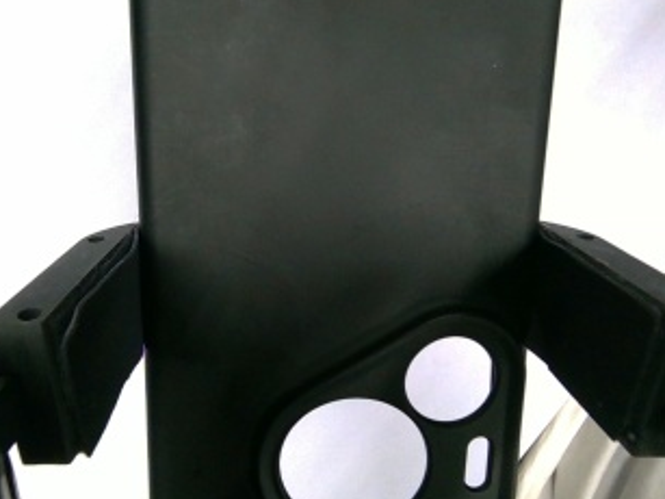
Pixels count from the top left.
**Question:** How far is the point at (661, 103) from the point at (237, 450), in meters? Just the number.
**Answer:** 0.225

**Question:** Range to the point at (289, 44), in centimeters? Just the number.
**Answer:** 7.6

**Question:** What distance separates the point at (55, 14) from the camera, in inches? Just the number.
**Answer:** 6.6

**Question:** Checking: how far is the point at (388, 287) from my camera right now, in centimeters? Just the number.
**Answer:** 8.6

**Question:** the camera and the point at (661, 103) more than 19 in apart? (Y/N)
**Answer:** N

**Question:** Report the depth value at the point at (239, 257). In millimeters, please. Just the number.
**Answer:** 82

